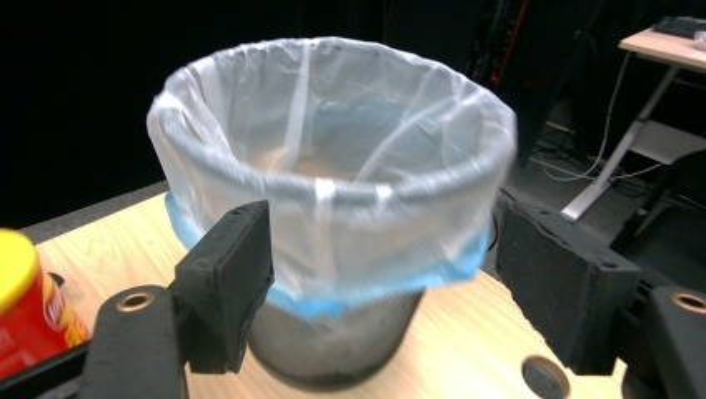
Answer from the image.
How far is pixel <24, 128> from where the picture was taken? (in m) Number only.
0.979
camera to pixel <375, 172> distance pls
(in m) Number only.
0.368
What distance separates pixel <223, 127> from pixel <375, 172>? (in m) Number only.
0.151
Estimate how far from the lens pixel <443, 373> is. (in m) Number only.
0.381
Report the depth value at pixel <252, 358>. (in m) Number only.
0.375
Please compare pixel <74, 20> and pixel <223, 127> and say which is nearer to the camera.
pixel <223, 127>
